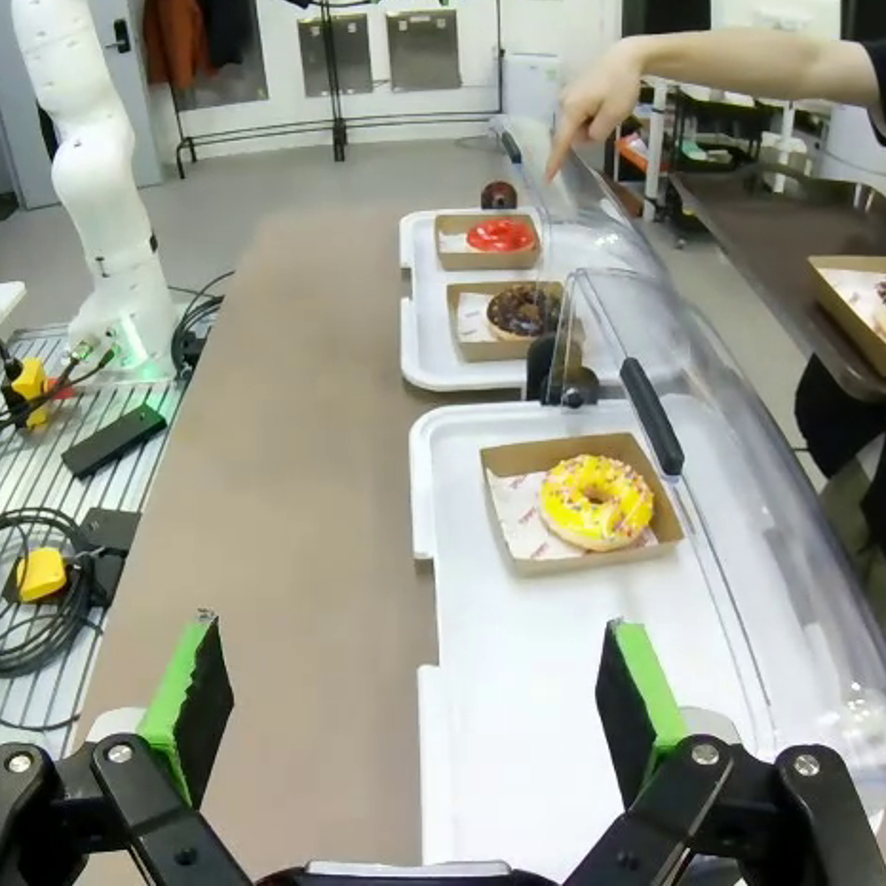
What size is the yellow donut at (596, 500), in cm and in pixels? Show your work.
Real size ≈ 9.1 cm
Edges: (546, 477), (645, 527)
Size in pixels = √((645 - 546)² + (527 - 477)²) = 111 px
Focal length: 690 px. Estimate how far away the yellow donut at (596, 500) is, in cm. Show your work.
Distance = focal length × real size / size in pixels = 690 × 9.1 / 111 = 56.6 cm
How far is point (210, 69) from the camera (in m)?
3.614
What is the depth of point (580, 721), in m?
0.425
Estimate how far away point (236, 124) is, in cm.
385.3
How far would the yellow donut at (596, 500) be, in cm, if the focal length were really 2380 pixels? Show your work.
Distance = focal length × real size / size in pixels = 2380 × 9.1 / 111 = 195.1 cm
